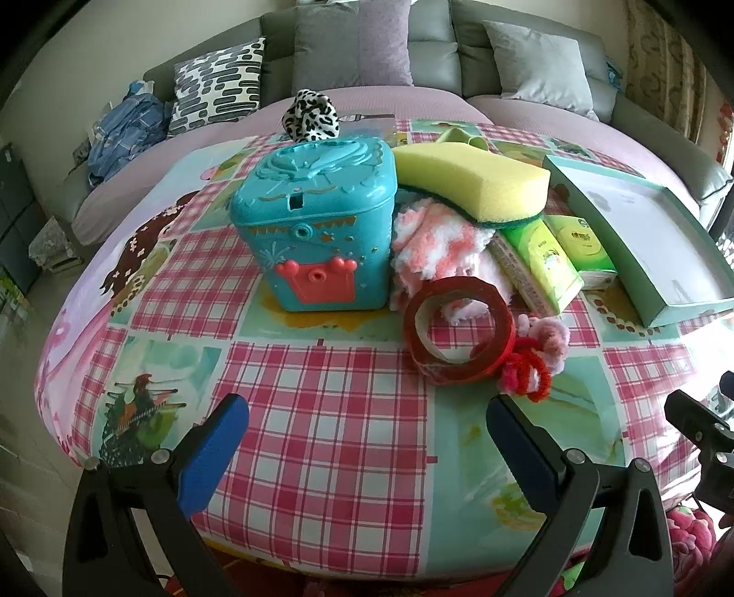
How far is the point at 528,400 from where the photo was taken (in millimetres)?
126

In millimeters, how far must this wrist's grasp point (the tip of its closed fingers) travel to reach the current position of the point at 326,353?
39

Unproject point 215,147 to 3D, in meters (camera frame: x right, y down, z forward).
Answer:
(-0.310, -0.349, 0.446)

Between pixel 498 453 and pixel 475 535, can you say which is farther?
pixel 498 453

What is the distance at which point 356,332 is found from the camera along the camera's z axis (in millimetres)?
166

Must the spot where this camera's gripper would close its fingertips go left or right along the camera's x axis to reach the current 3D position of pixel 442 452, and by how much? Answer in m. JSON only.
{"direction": "right", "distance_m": 0.036}

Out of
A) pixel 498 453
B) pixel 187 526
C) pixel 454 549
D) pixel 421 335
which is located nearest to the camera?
pixel 187 526

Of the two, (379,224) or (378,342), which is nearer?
(379,224)

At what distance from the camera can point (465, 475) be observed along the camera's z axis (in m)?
0.108

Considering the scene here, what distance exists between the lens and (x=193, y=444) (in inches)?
2.78

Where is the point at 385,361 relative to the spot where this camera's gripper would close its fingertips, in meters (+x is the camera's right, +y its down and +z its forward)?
(0.011, -0.010, 0.022)

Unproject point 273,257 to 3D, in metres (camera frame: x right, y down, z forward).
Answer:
(-0.046, -0.029, 0.133)

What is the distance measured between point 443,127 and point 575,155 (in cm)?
24.3

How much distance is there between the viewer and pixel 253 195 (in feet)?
0.368

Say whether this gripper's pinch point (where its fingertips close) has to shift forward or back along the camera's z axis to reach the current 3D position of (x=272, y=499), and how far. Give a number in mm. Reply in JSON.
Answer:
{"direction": "back", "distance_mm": 23}

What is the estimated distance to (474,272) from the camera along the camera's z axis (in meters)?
0.148

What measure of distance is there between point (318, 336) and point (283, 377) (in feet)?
0.108

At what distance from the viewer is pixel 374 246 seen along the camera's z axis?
0.129 metres

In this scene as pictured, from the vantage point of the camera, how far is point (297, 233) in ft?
0.385

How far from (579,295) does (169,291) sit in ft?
1.093

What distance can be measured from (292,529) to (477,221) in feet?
0.572

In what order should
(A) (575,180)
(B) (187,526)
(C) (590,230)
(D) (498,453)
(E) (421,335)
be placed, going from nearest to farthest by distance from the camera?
(B) (187,526), (D) (498,453), (E) (421,335), (C) (590,230), (A) (575,180)

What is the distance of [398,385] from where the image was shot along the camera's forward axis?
0.142m

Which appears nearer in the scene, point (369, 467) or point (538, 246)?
point (369, 467)

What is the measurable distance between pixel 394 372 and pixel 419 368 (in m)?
0.017

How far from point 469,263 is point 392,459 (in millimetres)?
107

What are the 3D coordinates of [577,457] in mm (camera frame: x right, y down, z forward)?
(65, 43, 60)
